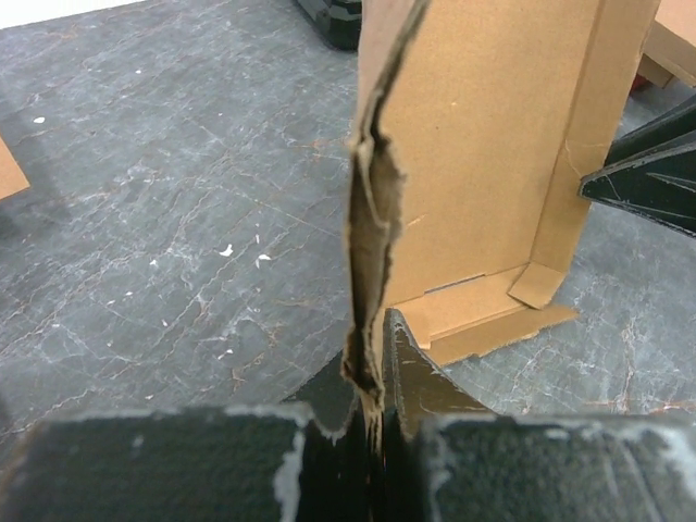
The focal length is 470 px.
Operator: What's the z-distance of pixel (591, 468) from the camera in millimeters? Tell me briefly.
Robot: I'd say 30 mm.
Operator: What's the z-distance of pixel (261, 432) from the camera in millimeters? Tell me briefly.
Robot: I'd say 33 mm.
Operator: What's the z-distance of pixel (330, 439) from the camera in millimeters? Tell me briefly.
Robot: I'd say 40 mm.
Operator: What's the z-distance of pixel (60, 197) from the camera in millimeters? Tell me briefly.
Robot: I'd say 341 mm.
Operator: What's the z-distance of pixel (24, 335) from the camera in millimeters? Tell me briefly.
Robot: I'd say 276 mm.
